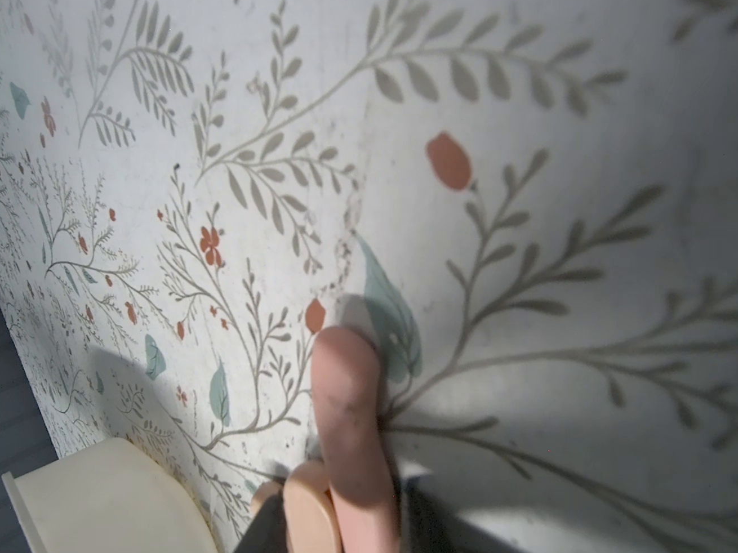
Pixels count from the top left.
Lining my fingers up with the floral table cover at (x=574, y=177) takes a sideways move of 3.2 centimetres right.
